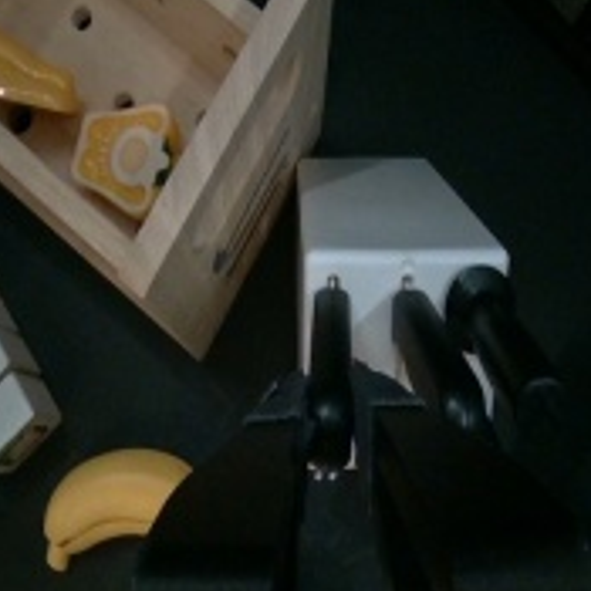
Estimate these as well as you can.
The banana @ (113, 504) has a depth from the camera of 28 cm.
The wooden crate @ (119, 79) has a depth from the camera of 34 cm.
The surface at (336, 150) has a depth from the camera of 34 cm.
The surface at (501, 187) has a depth from the camera of 34 cm.
The surface at (460, 109) has a depth from the camera of 34 cm.
The surface at (119, 589) has a depth from the camera of 30 cm.
